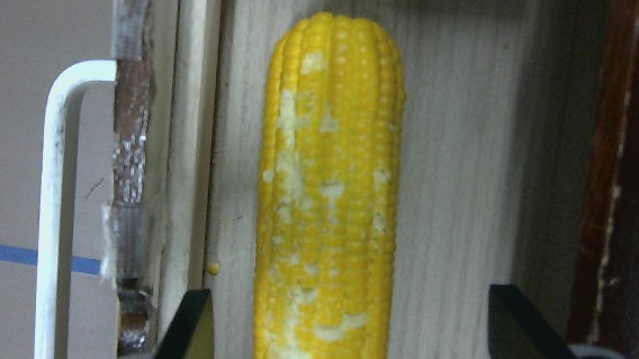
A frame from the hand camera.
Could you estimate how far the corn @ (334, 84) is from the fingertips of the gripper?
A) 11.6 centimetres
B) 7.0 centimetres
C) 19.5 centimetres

B

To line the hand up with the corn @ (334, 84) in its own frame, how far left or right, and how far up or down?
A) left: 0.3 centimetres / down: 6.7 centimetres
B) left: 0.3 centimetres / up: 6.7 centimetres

B

